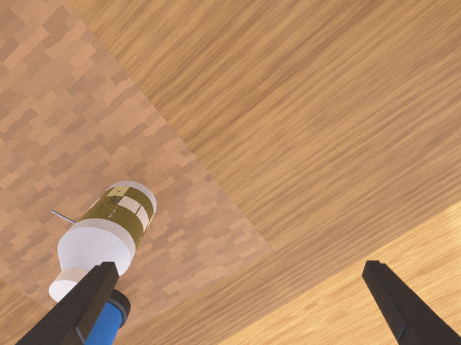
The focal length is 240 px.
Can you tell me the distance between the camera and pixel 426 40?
10.24 inches

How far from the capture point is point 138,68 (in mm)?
271

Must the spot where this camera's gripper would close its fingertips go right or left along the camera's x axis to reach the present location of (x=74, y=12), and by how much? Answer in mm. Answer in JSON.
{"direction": "left", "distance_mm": 158}

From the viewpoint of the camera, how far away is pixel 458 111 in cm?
29.2

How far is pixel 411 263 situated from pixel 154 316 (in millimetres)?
1475

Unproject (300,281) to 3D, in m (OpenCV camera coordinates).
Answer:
(0.119, 0.185, 0.404)

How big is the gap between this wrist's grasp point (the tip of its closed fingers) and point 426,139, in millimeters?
335

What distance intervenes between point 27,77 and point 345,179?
0.40m

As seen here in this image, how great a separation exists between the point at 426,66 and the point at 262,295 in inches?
15.87

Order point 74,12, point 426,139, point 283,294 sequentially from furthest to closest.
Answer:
point 283,294 → point 426,139 → point 74,12

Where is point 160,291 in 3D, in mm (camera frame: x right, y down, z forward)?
(-113, 198, 407)

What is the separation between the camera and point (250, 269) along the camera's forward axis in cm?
39.2

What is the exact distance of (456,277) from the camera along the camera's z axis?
1.36 m

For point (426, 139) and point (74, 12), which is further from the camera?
point (426, 139)

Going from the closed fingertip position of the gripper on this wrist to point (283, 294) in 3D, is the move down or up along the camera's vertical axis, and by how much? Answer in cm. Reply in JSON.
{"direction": "down", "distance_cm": 17.2}

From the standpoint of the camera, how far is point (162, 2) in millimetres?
247

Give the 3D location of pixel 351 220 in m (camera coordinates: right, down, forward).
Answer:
(0.182, 0.074, 0.356)

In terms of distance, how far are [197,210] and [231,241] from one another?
73 mm

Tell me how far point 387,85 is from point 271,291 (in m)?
0.35

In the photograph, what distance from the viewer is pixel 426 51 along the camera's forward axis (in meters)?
0.26

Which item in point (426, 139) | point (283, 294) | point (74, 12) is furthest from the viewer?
point (283, 294)

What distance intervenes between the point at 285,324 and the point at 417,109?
158.9 cm

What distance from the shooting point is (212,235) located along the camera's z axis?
0.36 meters

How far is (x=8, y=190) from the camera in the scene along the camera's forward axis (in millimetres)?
329
